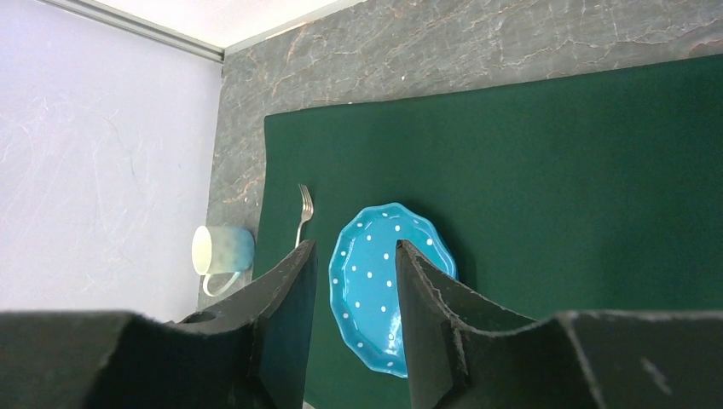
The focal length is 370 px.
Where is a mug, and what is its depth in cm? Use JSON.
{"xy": [222, 247], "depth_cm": 64.8}
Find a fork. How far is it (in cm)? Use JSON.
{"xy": [307, 204], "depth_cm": 57.7}
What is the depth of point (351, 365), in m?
0.489
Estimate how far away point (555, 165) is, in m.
0.329
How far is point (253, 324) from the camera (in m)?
0.068
